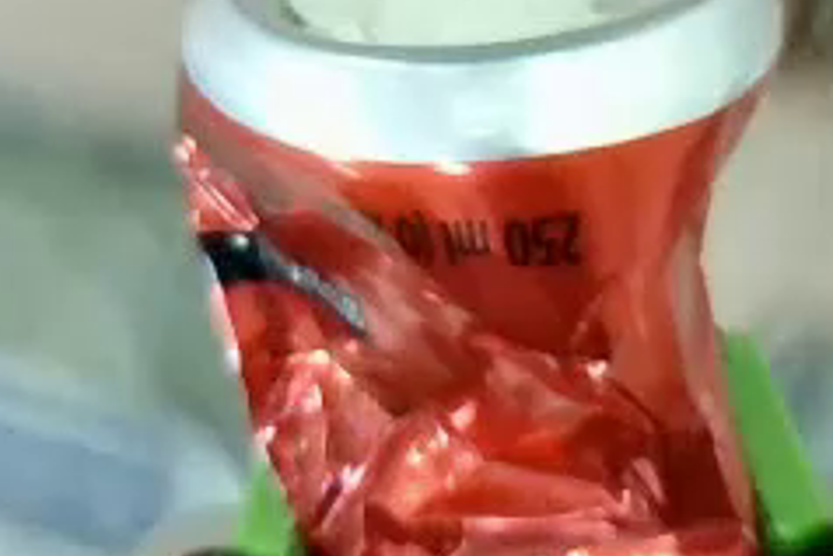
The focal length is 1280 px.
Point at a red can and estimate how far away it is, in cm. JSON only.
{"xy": [446, 229], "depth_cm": 9.9}
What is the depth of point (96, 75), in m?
0.338
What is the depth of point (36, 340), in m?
0.273
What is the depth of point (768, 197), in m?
0.334
